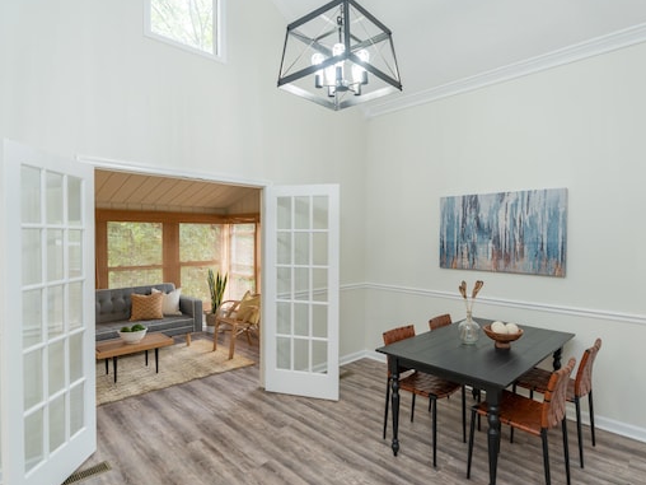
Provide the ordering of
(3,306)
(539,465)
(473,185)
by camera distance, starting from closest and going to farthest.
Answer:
(3,306), (539,465), (473,185)

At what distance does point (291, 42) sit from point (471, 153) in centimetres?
218

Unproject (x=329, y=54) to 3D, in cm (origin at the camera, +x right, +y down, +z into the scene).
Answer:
(5, -110, 223)

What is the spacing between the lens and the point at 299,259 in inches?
154

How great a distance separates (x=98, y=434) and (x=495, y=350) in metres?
3.12

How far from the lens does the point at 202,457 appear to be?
2.81 meters

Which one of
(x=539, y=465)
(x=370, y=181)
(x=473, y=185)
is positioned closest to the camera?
(x=539, y=465)

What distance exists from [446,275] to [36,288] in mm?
3395

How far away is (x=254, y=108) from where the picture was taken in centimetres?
375

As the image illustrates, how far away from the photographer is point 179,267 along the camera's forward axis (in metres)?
6.96

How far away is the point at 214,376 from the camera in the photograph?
4.39m

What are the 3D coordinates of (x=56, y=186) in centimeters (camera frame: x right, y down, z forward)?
(-164, -35, 247)

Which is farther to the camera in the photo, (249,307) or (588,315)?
(249,307)

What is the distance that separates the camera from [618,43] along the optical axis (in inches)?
111

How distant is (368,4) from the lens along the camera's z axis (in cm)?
348

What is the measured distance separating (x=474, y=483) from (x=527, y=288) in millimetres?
1738

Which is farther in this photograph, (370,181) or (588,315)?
(370,181)

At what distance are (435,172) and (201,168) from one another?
2.37 meters

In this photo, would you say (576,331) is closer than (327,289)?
Yes

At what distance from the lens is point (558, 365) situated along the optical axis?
3.05m

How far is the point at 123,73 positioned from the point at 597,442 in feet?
14.8

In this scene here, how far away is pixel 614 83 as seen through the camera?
288 centimetres

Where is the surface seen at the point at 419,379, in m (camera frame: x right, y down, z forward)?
(0.75, 1.06, 2.97)
